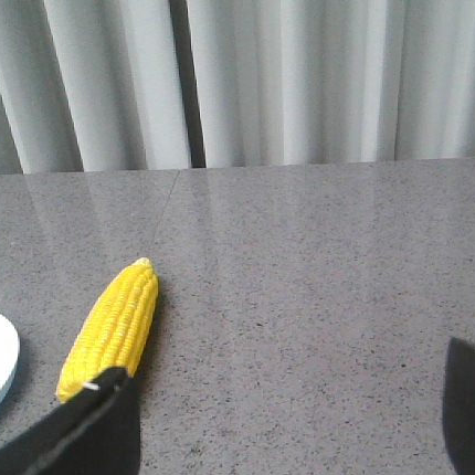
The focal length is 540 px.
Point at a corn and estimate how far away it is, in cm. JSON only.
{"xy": [112, 337], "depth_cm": 39.1}
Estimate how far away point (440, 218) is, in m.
0.624
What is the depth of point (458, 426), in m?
0.109
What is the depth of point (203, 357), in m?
0.438
